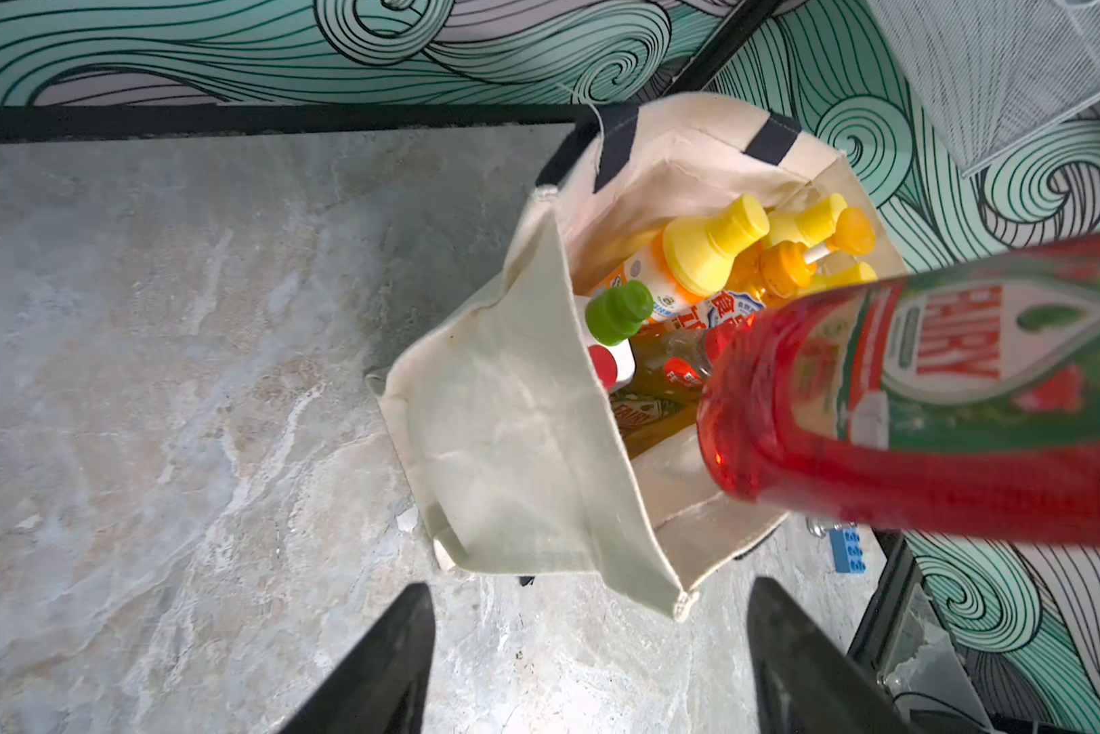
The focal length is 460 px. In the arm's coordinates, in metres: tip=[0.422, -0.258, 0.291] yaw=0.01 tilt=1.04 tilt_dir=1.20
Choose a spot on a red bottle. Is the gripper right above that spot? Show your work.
Red bottle: pixel (1012, 396)
Where the gripper would land: (368, 583)
Error right in the image ≈ 0.088 m
Error up in the image ≈ 0.040 m
Image right, in the arm's axes = (cos(yaw), sin(yaw)) = (cos(0.01), sin(0.01)) = (1.000, 0.010)
Image up, in the arm's axes = (-sin(yaw), cos(yaw)) = (-0.010, 1.000)
Move = error right * image right + error up * image up = 0.088 * (1.000, 0.010) + 0.040 * (-0.010, 1.000) = (0.088, 0.041) m
Target = tip + move = (0.422, -0.258) + (0.088, 0.041) = (0.510, -0.217) m
Length of the move = sqrt(0.088^2 + 0.041^2) = 0.097 m
Lined up (within 0.02 m)? 0.097 >= 0.02, so no
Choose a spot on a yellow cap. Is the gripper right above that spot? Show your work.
Yellow cap: pixel (704, 244)
Where the gripper would land: (368, 583)
Error right in the image ≈ 0.135 m
Error up in the image ≈ 0.187 m
Image right, in the arm's axes = (cos(yaw), sin(yaw)) = (cos(0.01), sin(0.01)) = (1.000, 0.010)
Image up, in the arm's axes = (-sin(yaw), cos(yaw)) = (-0.010, 1.000)
Move = error right * image right + error up * image up = 0.135 * (1.000, 0.010) + 0.187 * (-0.010, 1.000) = (0.133, 0.188) m
Target = tip + move = (0.422, -0.258) + (0.133, 0.188) = (0.555, -0.070) m
Length of the move = sqrt(0.133^2 + 0.188^2) = 0.230 m
Lined up (within 0.02 m)? 0.230 >= 0.02, so no
